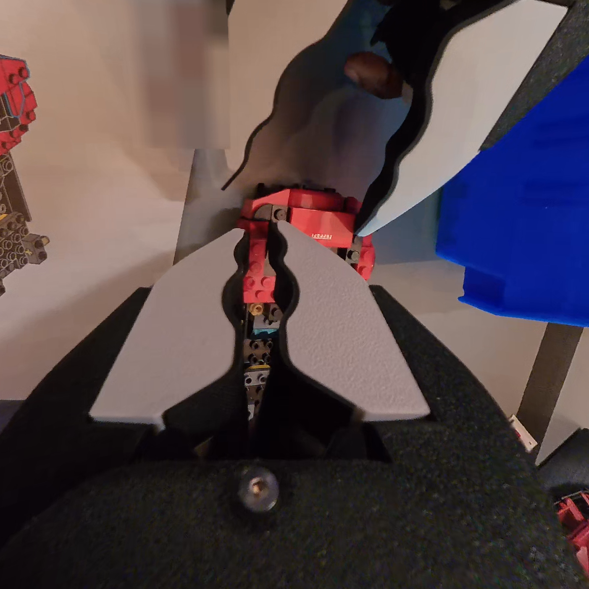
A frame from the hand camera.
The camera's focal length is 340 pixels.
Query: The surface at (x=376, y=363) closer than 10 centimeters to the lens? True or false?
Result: True.
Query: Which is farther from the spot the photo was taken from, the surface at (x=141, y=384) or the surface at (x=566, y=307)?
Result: surface at (x=566, y=307)
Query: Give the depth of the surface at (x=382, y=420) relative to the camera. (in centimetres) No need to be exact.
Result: 7
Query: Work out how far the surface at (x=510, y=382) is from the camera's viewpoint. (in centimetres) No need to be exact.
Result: 29
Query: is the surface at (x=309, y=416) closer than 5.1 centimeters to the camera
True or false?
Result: False.
